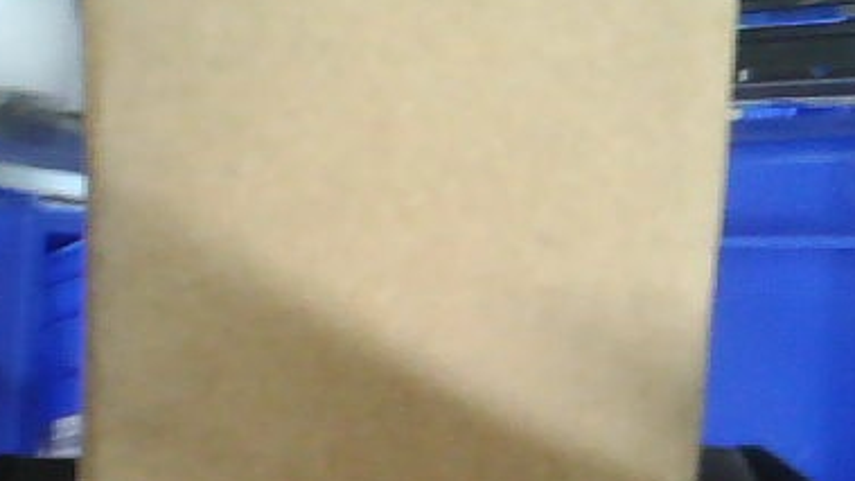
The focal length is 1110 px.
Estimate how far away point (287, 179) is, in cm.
7.9
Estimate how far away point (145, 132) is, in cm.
8.1
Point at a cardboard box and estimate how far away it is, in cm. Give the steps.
Position in the image: (409, 285)
Edge pixels: (90, 257), (713, 261)
Size in the image = √((713 − 90)² + (261 − 257)²) = 623 px
True size ≈ 4.6 cm
Distance = focal length × true size / size in the image = 1110 × 4.6 / 623 = 8.2 cm
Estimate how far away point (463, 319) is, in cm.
8.2
